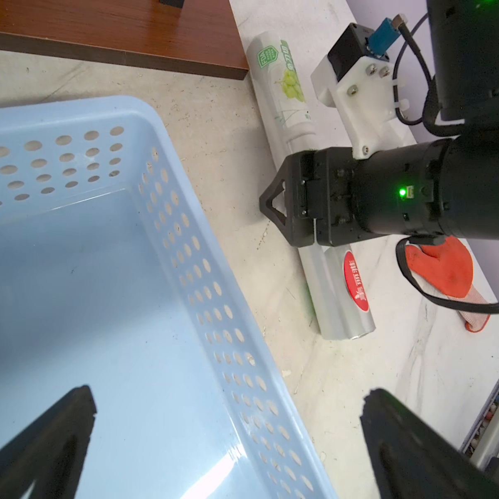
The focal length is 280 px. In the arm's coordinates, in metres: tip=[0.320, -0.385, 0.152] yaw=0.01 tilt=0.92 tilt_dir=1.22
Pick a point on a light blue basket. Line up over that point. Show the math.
Light blue basket: pixel (57, 276)
Where the gripper would land: (157, 383)
Error right in the image ≈ -0.076 m
Error up in the image ≈ 0.066 m
Image right, in the arm's axes = (cos(yaw), sin(yaw)) = (cos(0.01), sin(0.01)) = (1.000, 0.010)
Image up, in the arm's axes = (-sin(yaw), cos(yaw)) = (-0.010, 1.000)
Move = error right · image right + error up · image up = -0.076 · (1.000, 0.010) + 0.066 · (-0.010, 1.000) = (-0.077, 0.065) m
New position = tip + move = (0.320, -0.385) + (-0.077, 0.065) = (0.243, -0.320) m
Distance to move = √((-0.077)² + 0.065²) = 0.101 m
Lined up before the move (within 0.02 m)? 0.101 ≥ 0.02, so no
